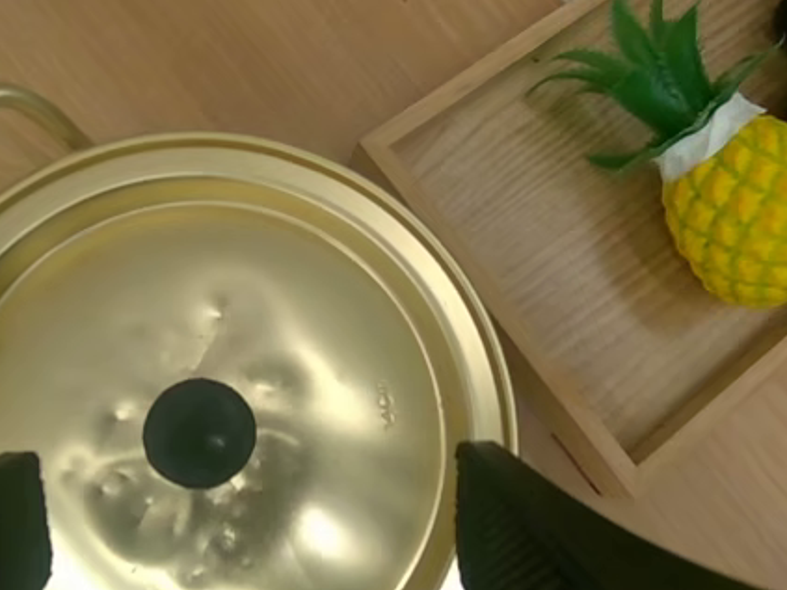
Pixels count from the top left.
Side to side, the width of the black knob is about 3 cm.
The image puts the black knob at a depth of 18 cm.
